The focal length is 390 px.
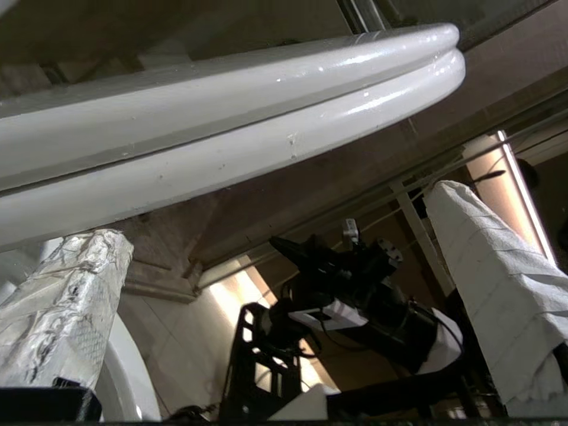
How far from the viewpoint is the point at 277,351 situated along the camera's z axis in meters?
0.741

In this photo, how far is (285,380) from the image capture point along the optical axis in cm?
72.9

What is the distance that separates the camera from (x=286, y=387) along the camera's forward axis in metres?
0.717

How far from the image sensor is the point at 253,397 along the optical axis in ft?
2.136

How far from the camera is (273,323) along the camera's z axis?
2.386 feet

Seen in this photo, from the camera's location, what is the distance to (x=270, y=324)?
731 mm

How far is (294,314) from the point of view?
71.7cm
